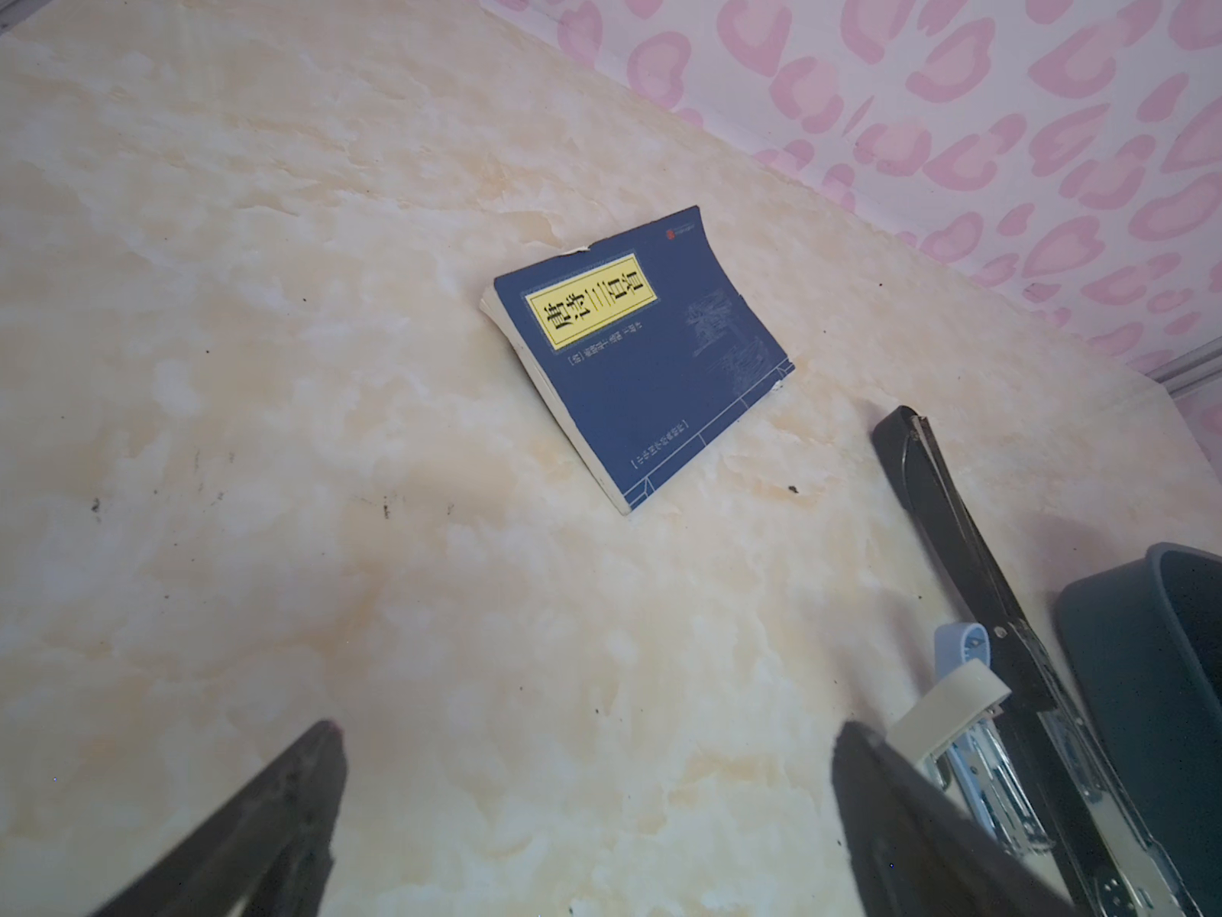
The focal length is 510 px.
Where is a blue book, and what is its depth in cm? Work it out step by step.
Pixel: (646, 351)
Endpoints: (584, 249), (711, 440)
Size in the image = √((711 − 584)² + (440 − 249)²) = 229 px
Physical size ≈ 12.6 cm
Distance = focal length × physical size / size in the image = 510 × 12.6 / 229 = 28.1 cm
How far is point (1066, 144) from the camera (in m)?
0.498
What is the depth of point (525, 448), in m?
0.257
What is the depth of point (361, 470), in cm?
22.1
